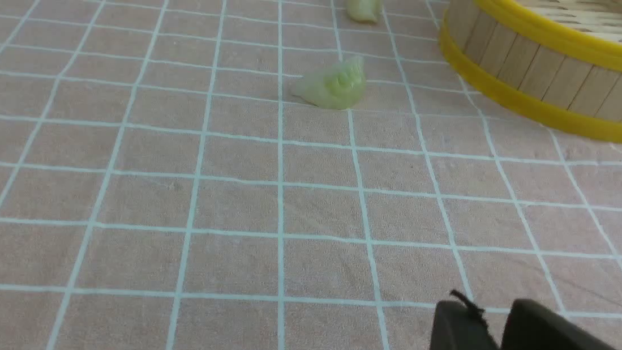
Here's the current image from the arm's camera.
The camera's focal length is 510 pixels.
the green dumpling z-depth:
35.9 cm
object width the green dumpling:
4.6 cm
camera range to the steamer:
36.1 cm
